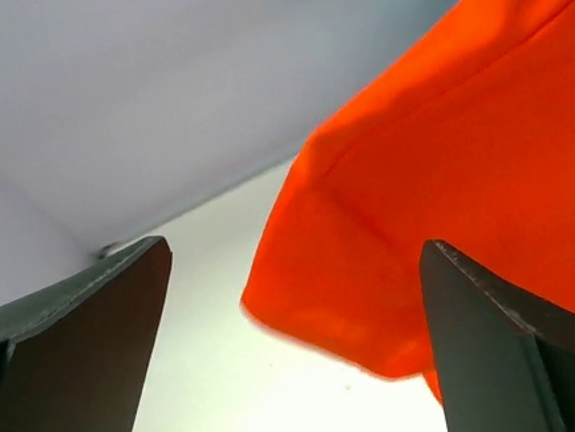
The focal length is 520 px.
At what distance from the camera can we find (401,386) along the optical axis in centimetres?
55.1

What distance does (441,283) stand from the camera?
0.12 meters

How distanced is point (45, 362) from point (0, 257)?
63.0 centimetres

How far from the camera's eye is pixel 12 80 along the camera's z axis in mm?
636

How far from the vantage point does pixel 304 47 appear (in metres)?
0.71

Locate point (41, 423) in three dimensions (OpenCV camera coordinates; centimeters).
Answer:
(-3.9, 3.3, 8.6)

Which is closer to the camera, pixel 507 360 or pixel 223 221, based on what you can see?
pixel 507 360

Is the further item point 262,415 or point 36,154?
point 36,154

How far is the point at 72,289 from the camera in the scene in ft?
0.34

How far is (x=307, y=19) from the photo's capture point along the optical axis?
2.249ft

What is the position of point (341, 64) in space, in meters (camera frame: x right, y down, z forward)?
(0.081, -0.224, 0.754)

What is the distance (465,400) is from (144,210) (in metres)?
0.79

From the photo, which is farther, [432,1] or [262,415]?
[432,1]

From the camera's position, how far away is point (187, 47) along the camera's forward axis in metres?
0.67

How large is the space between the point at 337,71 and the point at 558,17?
24.18 inches

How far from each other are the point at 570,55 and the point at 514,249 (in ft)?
0.27

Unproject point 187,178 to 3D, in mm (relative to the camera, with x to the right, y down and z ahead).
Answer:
(-156, -59, 825)

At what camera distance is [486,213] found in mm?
206

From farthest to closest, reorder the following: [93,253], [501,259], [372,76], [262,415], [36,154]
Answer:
[93,253], [372,76], [36,154], [262,415], [501,259]

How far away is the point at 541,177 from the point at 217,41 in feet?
1.81

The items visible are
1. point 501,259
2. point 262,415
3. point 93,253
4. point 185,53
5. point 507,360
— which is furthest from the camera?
point 93,253

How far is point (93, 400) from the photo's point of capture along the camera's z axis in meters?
0.10
